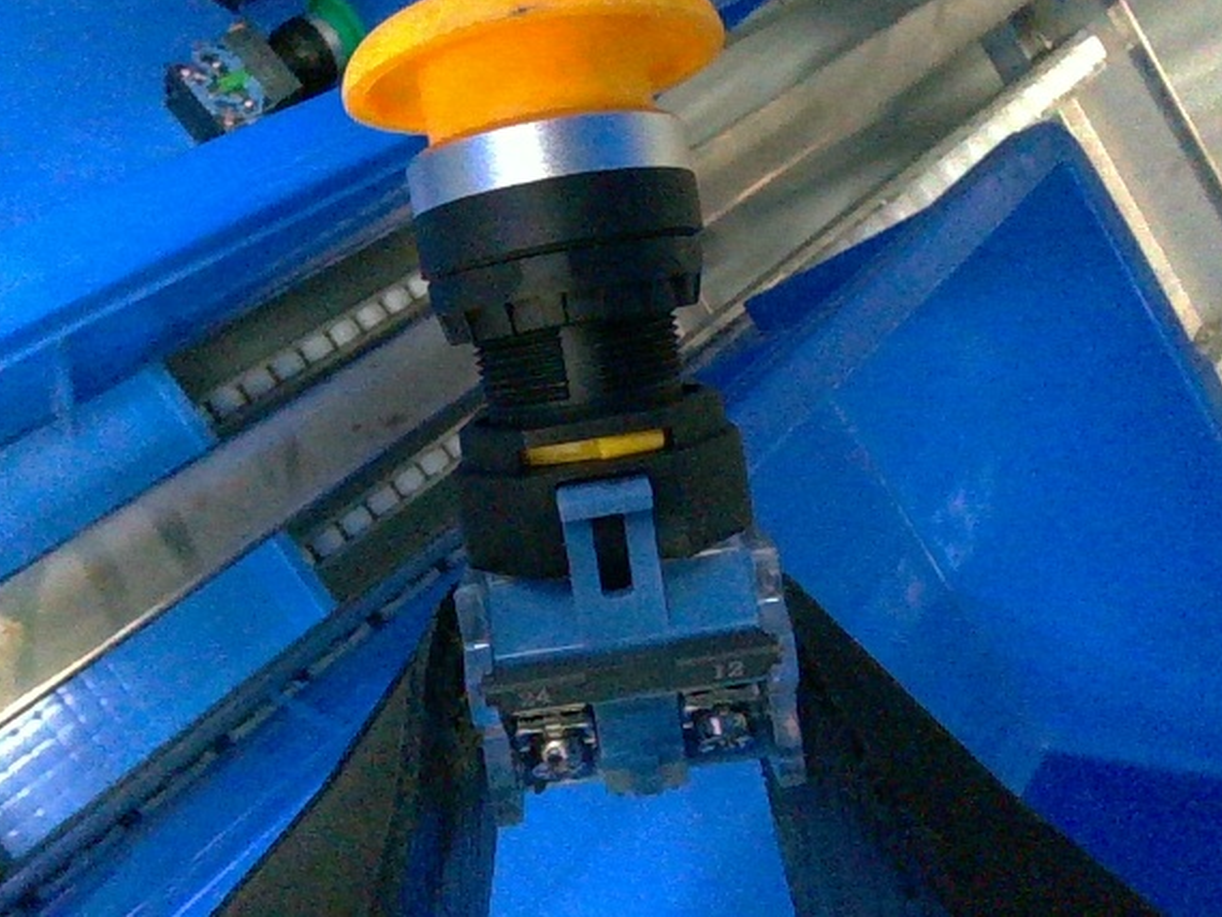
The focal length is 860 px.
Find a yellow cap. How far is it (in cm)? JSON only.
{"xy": [546, 41], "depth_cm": 7.6}
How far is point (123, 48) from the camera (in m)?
0.323
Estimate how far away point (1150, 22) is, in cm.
76.5
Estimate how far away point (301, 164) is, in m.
0.180
